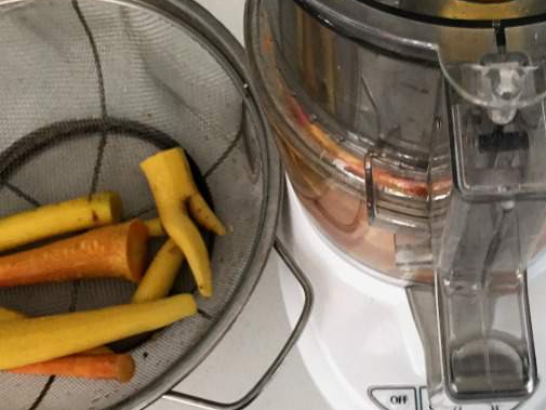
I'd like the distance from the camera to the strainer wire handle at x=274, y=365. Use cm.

Relative to the camera, the strainer wire handle at x=274, y=365 sits at a depth of 70.1 cm.

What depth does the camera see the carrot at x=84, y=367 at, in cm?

The photo places the carrot at x=84, y=367 at a depth of 72.9 cm.

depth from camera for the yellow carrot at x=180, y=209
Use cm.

The distance between the lens and the yellow carrot at x=180, y=209 is 77.5 cm.

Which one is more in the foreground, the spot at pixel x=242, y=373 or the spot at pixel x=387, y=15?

Weighing the spot at pixel x=242, y=373 against the spot at pixel x=387, y=15 for camera distance, the nearer is the spot at pixel x=387, y=15.

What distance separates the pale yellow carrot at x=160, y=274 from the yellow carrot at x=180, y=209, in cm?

The distance from the pale yellow carrot at x=160, y=274 to the yellow carrot at x=180, y=209 is 4.3 cm.

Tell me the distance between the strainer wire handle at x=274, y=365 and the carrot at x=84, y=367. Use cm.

The real-world distance between the strainer wire handle at x=274, y=365 and the carrot at x=84, y=367 is approximately 11.8 cm.

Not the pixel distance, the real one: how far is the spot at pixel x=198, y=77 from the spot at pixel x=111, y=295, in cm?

The spot at pixel x=111, y=295 lies at a distance from the spot at pixel x=198, y=77 of about 15.6 cm.

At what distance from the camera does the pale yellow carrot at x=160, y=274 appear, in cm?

From the viewpoint of this photo, the pale yellow carrot at x=160, y=274 is 76.1 cm away.

